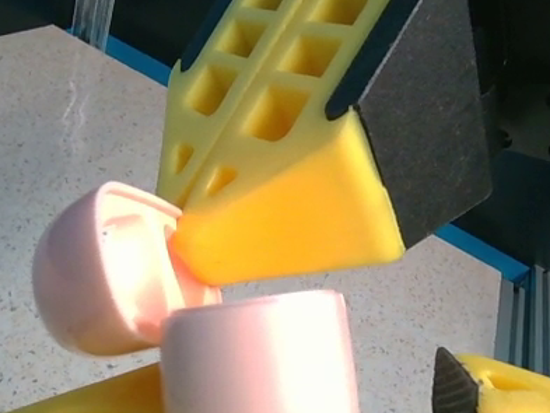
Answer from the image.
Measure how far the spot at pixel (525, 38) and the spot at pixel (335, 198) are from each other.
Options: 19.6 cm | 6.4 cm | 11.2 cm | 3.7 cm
6.4 cm

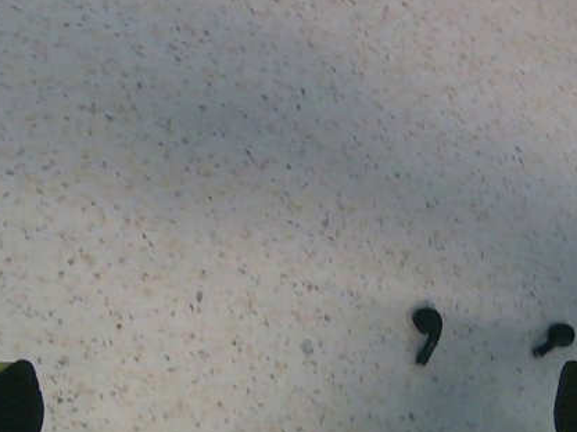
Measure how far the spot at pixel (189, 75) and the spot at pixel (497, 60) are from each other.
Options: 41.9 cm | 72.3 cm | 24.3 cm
24.3 cm

